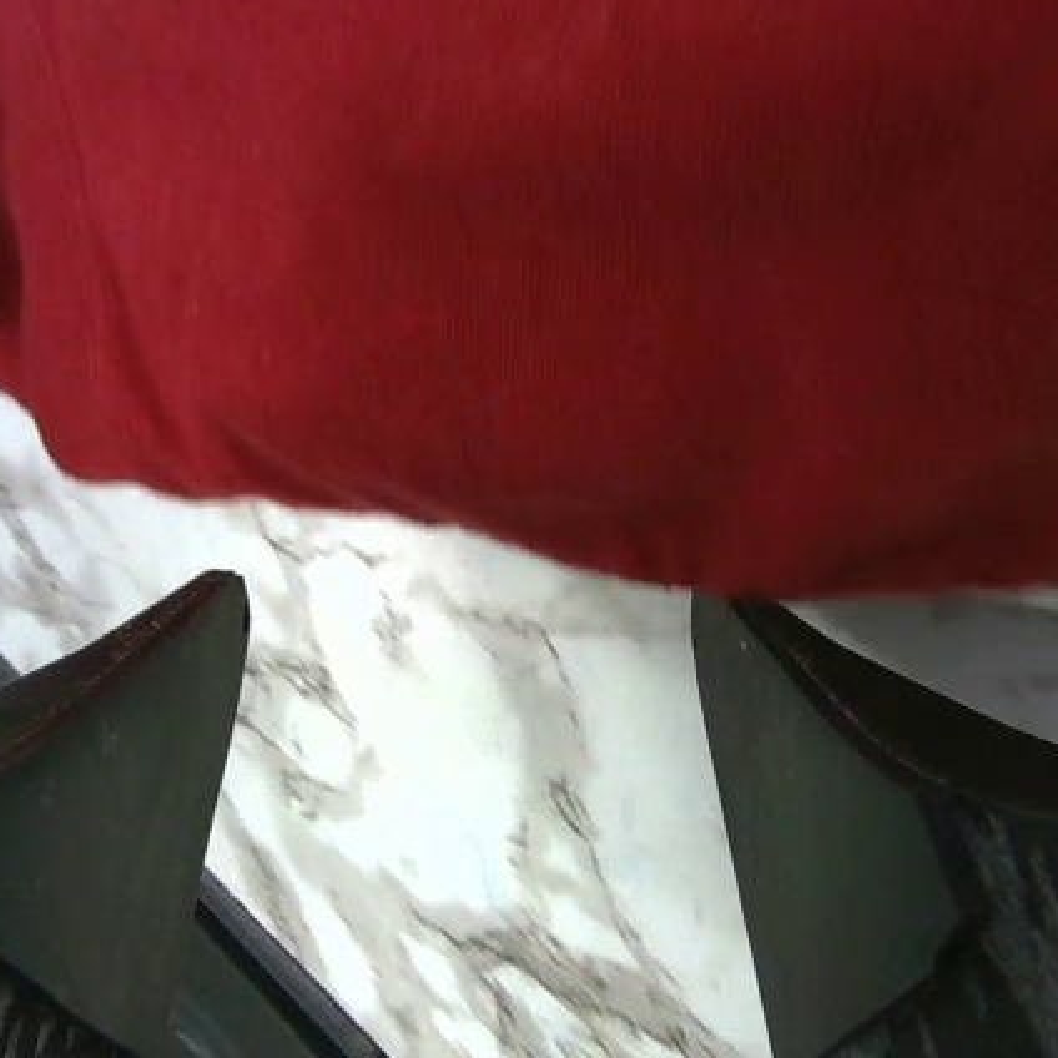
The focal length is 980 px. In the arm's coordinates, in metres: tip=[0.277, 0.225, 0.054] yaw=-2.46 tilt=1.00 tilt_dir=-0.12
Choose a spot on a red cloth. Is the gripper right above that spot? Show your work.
Red cloth: pixel (789, 228)
Going straight down, the gripper lands at: (635, 538)
Error right in the image ~ 0.050 m
Error up in the image ~ 0.054 m
Image right, in the arm's axes = (cos(yaw), sin(yaw)) = (cos(-2.46), sin(-2.46)) = (-0.777, -0.630)
Image up, in the arm's axes = (-sin(yaw), cos(yaw)) = (0.630, -0.777)
Move = error right * image right + error up * image up = 0.050 * (-0.777, -0.630) + 0.054 * (0.630, -0.777) = (-0.005, -0.073) m
New position = tip + move = (0.277, 0.225) + (-0.005, -0.073) = (0.272, 0.152) m
Length of the move = sqrt((-0.005)**2 + (-0.073)**2) = 0.073 m
Lined up (within 0.02 m)? 0.073 >= 0.02, so no
